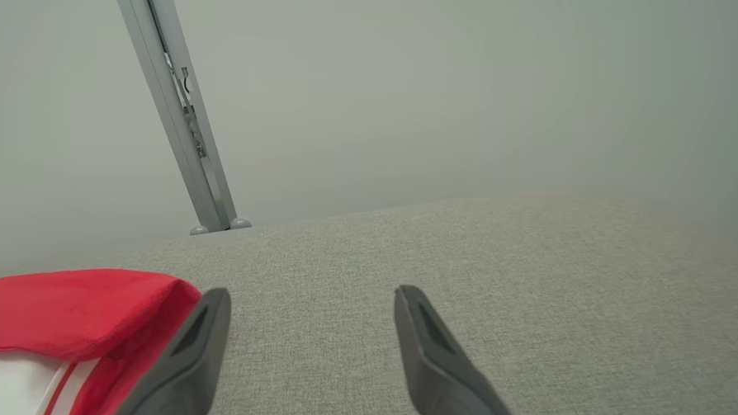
Question: How far back from the lens is the spot at pixel (600, 339) (centimeters)?
Answer: approx. 25.2 cm

Question: How far back from the lens is the spot at pixel (717, 395) (centimeters)?
Answer: approx. 21.5 cm

Question: How far back from the lens is the spot at pixel (221, 45) (centimeters)?
Answer: approx. 60.3 cm

Question: How far back from the lens is the spot at pixel (380, 158) (centimeters)?
Answer: approx. 70.0 cm

Question: How far back from the lens is the spot at pixel (615, 376) (centimeters)?
Answer: approx. 22.8 cm

Question: How far back from the lens is the spot at pixel (351, 277) (centimeters)?
Answer: approx. 32.0 cm

